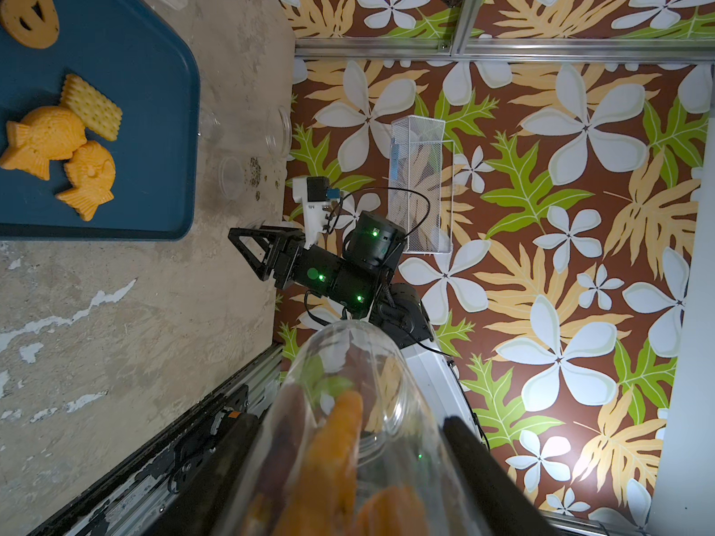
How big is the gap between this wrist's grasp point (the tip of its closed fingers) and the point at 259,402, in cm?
69.5

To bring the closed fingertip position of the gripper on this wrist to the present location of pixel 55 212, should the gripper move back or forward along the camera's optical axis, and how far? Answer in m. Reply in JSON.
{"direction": "forward", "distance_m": 0.147}

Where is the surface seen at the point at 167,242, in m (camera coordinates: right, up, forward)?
(-0.241, 0.031, 0.374)

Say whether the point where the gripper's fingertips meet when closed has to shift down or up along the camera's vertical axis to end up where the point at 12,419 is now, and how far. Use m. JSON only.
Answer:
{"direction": "down", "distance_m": 0.063}

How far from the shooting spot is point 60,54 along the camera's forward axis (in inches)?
9.18

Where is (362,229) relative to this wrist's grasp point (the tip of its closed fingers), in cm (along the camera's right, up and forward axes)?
(0.8, 9.5, 28.3)

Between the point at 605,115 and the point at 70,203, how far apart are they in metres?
0.964

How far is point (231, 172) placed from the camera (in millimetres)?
494

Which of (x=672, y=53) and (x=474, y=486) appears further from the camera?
(x=672, y=53)

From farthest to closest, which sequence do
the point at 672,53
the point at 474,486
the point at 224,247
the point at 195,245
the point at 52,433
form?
the point at 672,53, the point at 224,247, the point at 195,245, the point at 52,433, the point at 474,486

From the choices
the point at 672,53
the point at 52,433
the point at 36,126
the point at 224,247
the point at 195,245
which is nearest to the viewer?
the point at 36,126

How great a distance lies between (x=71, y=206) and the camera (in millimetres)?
249

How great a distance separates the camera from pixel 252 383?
0.659m

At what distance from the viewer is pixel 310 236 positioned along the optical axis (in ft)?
1.341

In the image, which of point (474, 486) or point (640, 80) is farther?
point (640, 80)

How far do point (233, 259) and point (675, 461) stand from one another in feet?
3.535

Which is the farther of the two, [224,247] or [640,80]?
[640,80]

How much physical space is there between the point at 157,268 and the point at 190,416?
24.0 centimetres

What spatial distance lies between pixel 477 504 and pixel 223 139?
519 millimetres

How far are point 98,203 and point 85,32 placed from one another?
135 mm

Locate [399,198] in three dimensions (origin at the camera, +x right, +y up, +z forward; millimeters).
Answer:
(97, 152, 703)

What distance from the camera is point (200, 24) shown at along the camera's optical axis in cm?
38.8

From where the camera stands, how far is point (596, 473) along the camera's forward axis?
2.400 ft

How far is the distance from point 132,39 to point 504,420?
36.80 inches

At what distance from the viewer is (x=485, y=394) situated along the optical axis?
75.4cm

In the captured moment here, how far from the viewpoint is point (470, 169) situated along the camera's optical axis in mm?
734

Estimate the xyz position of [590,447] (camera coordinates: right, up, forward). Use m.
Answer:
(0.553, -0.399, 0.729)
